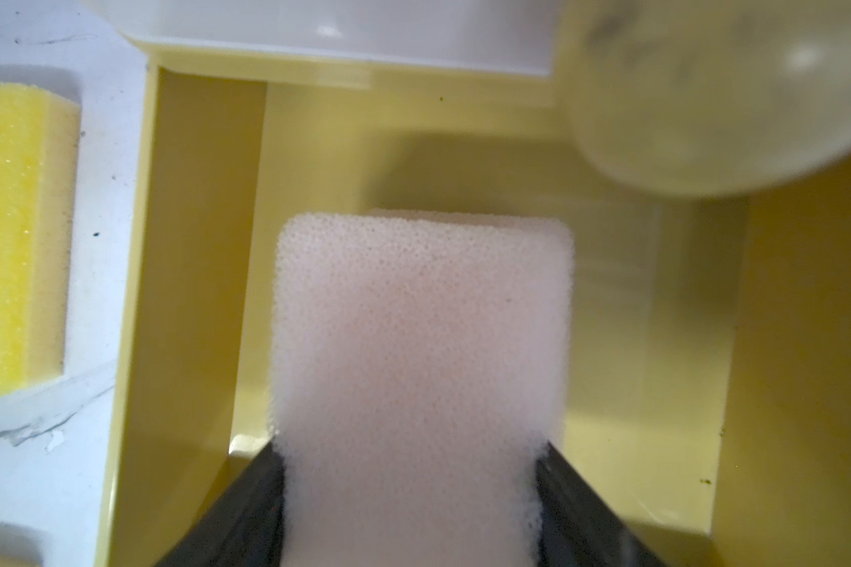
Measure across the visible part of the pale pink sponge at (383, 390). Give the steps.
Physical size ≈ 7.0 cm
Edges: (271, 387), (564, 395)
Apparent size = √((564 − 271)² + (395 − 387)²) = 293 px
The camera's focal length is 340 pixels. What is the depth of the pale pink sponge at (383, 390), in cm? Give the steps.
Distance from the camera = focal length × physical size / apparent size = 340 × 7.0 / 293 = 8.1 cm
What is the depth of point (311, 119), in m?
0.139
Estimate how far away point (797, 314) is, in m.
0.107
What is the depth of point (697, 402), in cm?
13.0
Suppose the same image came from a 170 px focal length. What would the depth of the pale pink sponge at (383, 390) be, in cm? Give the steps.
Distance from the camera = focal length × physical size / apparent size = 170 × 7.0 / 293 = 4.1 cm
